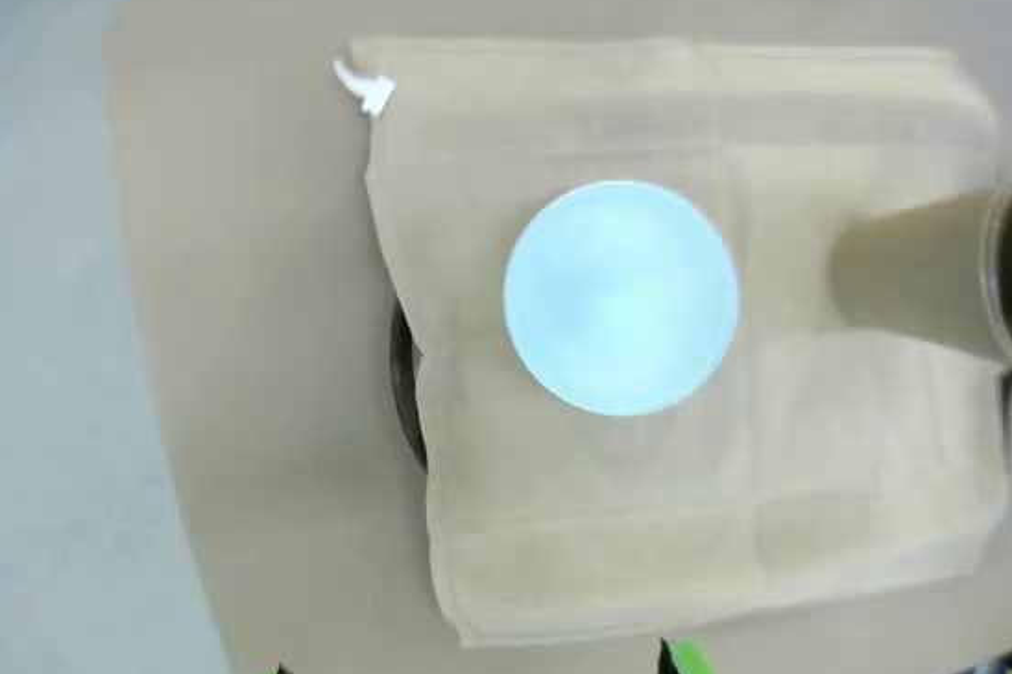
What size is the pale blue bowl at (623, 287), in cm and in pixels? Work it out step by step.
Actual size: about 11.5 cm
Edges: (620, 181), (620, 414)
Size in pixels = 414 - 181 = 233 px
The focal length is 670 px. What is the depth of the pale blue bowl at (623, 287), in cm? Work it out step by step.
Depth = focal length * actual size / size in pixels = 670 * 11.5 / 233 = 33.1 cm
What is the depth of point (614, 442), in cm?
37.8
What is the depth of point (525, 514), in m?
0.384
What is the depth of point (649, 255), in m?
0.319
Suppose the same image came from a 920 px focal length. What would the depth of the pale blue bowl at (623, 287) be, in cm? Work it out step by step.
Depth = focal length * actual size / size in pixels = 920 * 11.5 / 233 = 45.4 cm
